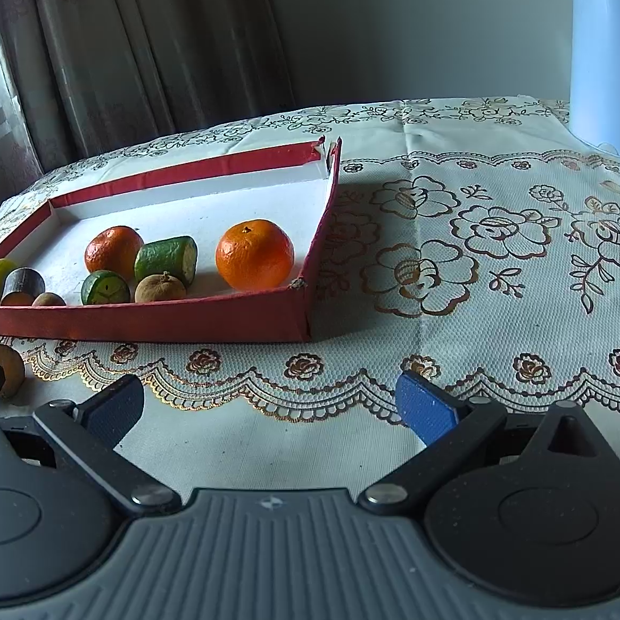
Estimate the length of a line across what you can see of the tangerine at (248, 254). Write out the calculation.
True span ≈ 4.4 cm
Edge pixels: (215, 254), (294, 254)
Apparent span = 294 − 215 = 79 px
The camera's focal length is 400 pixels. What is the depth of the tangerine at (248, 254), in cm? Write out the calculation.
Distance from the camera = focal length × true span ÷ apparent span = 400 × 4.4 ÷ 79 = 22.3 cm
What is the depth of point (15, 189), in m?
0.80
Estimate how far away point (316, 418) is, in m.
0.16
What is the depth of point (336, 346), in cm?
18.6
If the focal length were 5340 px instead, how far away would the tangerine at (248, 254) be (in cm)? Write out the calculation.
Distance from the camera = focal length × true span ÷ apparent span = 5340 × 4.4 ÷ 79 = 297.4 cm
